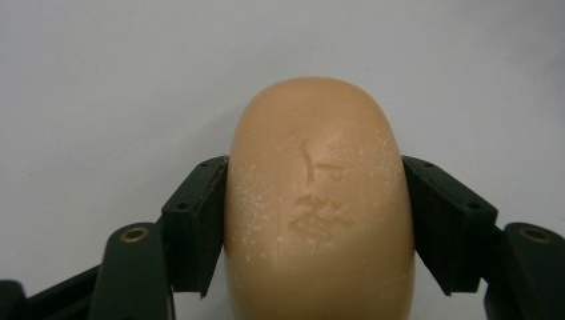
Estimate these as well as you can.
Question: So how far away from us is the point at column 73, row 182 in this picture, in metres?
Answer: 0.133

Question: Range to the point at column 200, row 18, in metres?
Answer: 0.183

Question: Work out how far the point at column 332, row 263 is from the camera's viewpoint. In metres, please.
Answer: 0.069

Question: Could you work out the distance between the point at column 356, row 255 and the point at column 179, row 54, in metres?
Answer: 0.153

Question: how far is the point at column 436, row 30 from the point at column 332, row 263 in real life
In metres, please.
Answer: 0.177

Question: Distance from the point at column 101, row 246 to the point at column 73, row 182, in metres?
Answer: 0.036

Question: Tell me the distance from the camera to the point at column 356, row 255. In metres, please.
Answer: 0.070

Question: What's the depth of the point at column 179, row 54 in this frame, in metres?
Answer: 0.169

